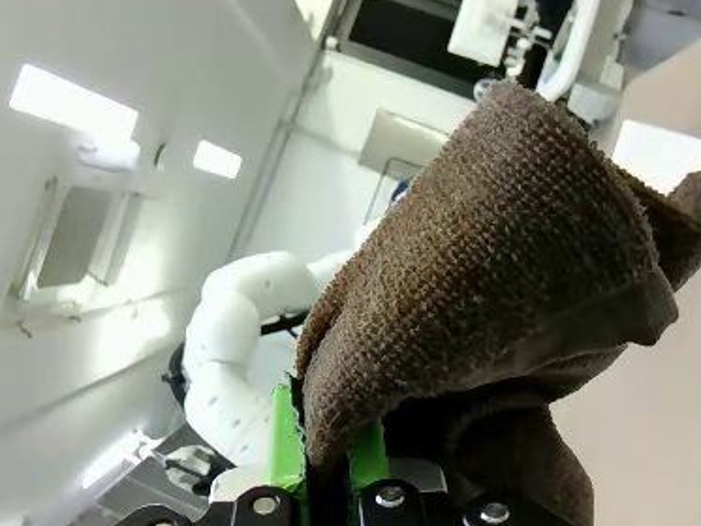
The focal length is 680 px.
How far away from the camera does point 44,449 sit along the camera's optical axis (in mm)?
3611

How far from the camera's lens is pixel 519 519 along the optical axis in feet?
0.319

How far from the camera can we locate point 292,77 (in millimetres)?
5603

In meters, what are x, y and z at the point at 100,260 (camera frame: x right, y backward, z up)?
(-1.338, -3.532, 0.005)

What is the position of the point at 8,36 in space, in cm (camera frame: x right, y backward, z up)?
(-120.1, -212.4, 79.0)

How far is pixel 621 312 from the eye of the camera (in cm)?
11.5

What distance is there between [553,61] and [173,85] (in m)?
2.226

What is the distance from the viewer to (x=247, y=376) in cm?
105.1

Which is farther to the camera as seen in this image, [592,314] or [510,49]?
[510,49]

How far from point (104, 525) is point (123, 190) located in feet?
7.490

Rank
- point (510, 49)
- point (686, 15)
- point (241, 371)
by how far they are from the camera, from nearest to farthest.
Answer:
point (241, 371) < point (686, 15) < point (510, 49)

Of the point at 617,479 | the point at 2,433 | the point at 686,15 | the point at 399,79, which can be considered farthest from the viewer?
the point at 399,79

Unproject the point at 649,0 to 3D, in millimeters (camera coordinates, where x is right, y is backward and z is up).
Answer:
(1535, -3088, 1294)

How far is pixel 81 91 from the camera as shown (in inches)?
108.13

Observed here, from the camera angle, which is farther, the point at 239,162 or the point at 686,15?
the point at 239,162

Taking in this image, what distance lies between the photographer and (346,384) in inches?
4.54

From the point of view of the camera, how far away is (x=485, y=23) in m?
5.215

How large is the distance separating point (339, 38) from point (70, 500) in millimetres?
4384

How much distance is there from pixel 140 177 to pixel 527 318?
3714 mm

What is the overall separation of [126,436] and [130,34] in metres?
3.185

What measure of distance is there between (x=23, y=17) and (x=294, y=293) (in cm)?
175.5

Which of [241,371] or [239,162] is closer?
[241,371]

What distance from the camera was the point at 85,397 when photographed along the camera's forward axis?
394.9 cm
